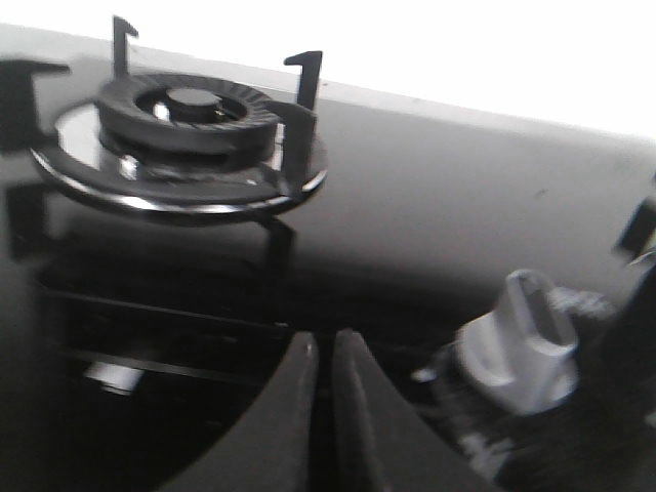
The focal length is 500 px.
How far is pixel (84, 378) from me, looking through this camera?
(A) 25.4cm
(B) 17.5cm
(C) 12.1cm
B
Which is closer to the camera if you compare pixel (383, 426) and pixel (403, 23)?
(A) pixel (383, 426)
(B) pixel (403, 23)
A
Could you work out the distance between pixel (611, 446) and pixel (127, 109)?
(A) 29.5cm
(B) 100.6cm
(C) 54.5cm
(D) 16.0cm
A
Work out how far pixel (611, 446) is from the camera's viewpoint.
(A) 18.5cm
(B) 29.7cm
A
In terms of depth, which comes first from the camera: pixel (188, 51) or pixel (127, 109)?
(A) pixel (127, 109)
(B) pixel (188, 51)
A
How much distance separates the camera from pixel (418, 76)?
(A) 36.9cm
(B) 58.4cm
B
